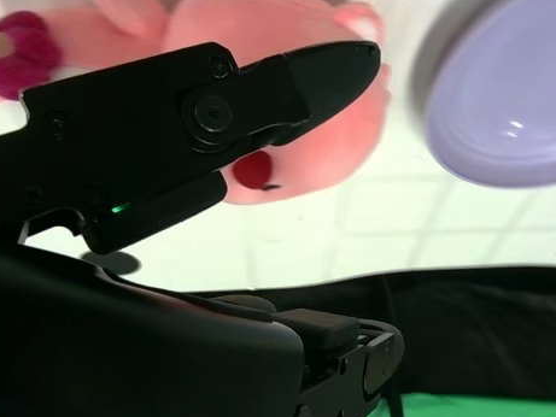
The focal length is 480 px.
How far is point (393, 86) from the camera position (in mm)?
315

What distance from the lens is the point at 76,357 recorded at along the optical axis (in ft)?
0.19

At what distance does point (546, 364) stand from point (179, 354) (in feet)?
3.04

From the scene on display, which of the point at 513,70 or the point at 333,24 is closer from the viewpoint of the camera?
the point at 333,24

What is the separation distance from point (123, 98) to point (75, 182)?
0.02 metres

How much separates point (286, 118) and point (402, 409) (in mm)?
749

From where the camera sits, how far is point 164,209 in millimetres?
87

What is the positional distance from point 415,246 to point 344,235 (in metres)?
0.08

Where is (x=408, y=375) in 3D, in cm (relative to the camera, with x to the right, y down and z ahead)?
(21.8, 28.0, 77.1)

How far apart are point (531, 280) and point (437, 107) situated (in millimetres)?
706

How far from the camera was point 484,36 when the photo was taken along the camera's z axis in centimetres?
27.0

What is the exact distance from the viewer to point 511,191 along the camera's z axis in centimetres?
41.8

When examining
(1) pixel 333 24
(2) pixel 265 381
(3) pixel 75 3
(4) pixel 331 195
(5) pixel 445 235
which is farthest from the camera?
(5) pixel 445 235

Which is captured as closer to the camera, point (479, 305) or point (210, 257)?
point (210, 257)

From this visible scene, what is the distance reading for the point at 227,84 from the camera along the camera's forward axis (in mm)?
89

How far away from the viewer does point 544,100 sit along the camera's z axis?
32.1 centimetres

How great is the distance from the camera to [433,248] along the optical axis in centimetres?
50.4

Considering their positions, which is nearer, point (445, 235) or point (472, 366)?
point (445, 235)

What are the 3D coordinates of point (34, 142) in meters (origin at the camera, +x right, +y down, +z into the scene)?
(-0.035, -0.010, 0.072)

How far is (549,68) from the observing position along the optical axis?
0.30m

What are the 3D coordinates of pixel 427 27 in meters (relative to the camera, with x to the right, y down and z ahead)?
(0.089, -0.108, 0.278)

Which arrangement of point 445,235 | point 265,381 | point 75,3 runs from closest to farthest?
point 265,381, point 75,3, point 445,235

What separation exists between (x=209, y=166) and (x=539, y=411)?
94.7 cm
